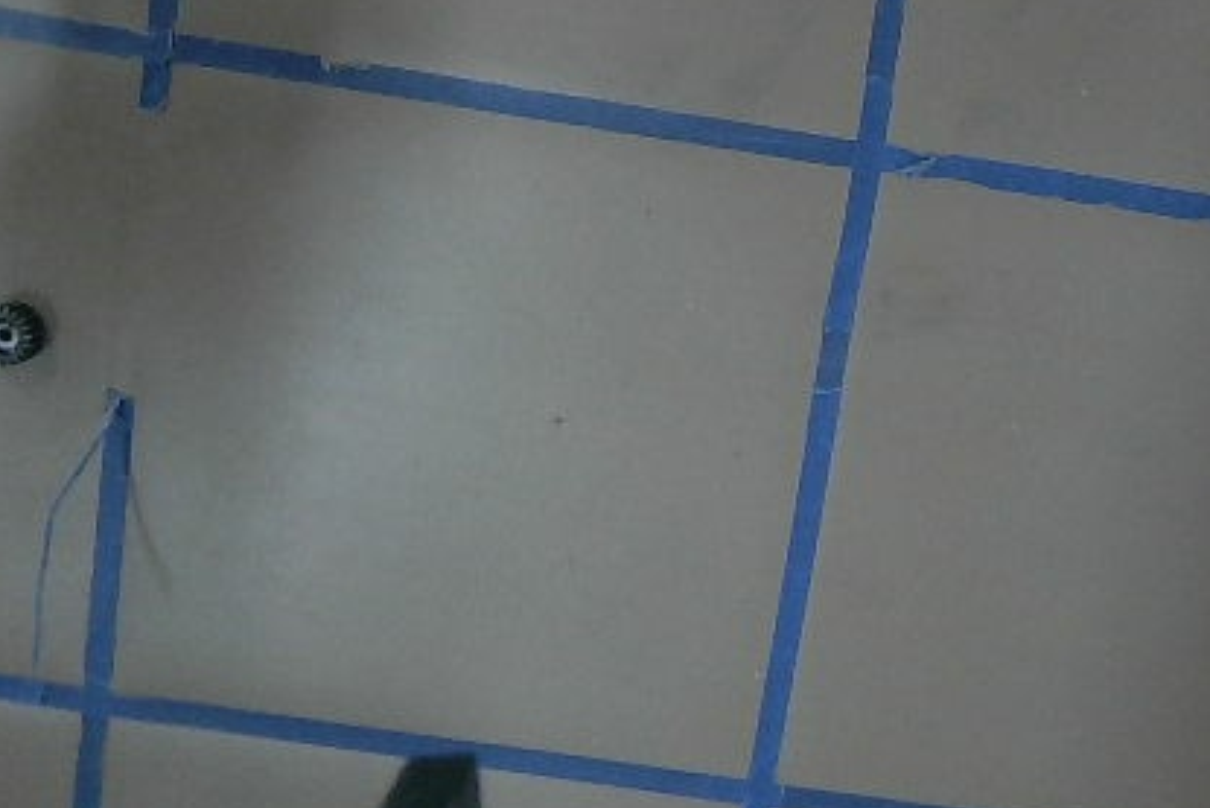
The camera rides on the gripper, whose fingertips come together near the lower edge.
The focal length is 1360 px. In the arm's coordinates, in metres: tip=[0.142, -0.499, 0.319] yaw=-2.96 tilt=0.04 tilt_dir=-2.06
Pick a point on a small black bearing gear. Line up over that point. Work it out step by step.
Small black bearing gear: pixel (10, 331)
Going straight down, the gripper lands at: (798, 379)
Error right in the picture ~ -0.274 m
Error up in the picture ~ 0.025 m
Picture right, in the arm's axes = (cos(yaw), sin(yaw)) = (cos(-2.96), sin(-2.96)) = (-0.984, -0.181)
Picture up, in the arm's axes = (-sin(yaw), cos(yaw)) = (0.181, -0.984)
Move = error right * picture right + error up * picture up = -0.274 * (-0.984, -0.181) + 0.025 * (0.181, -0.984) = (0.274, 0.025) m
Target = tip + move = (0.142, -0.499) + (0.274, 0.025) = (0.416, -0.474) m
Length of the move = sqrt(0.274**2 + 0.025**2) = 0.275 m
Lined up before the move (within 0.02 m)? 0.275 >= 0.02, so no
